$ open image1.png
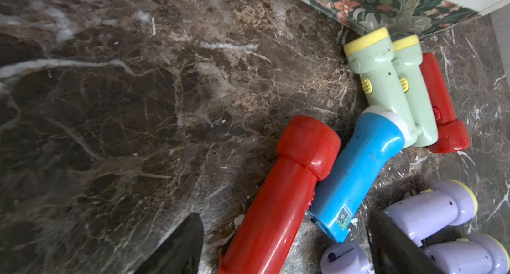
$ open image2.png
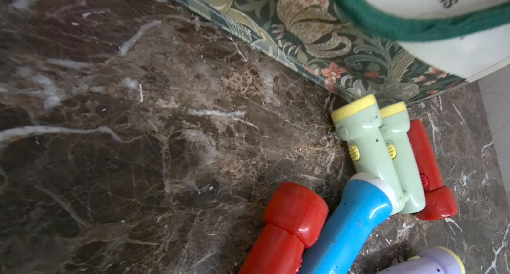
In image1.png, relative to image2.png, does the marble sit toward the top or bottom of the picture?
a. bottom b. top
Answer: b.
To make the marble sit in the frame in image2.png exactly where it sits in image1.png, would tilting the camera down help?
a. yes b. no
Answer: a.
